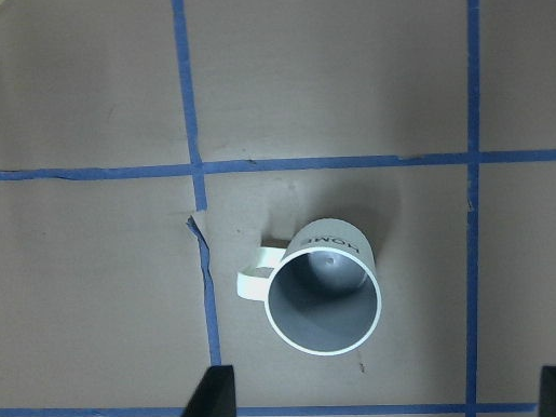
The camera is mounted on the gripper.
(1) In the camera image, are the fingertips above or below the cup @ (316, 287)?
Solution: Below
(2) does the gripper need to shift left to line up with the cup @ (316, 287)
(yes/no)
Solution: Yes
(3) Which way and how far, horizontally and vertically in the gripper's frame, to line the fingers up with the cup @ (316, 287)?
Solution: Left: 3.8 centimeters; down: 5.4 centimeters
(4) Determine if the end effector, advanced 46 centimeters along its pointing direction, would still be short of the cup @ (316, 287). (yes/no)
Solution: No
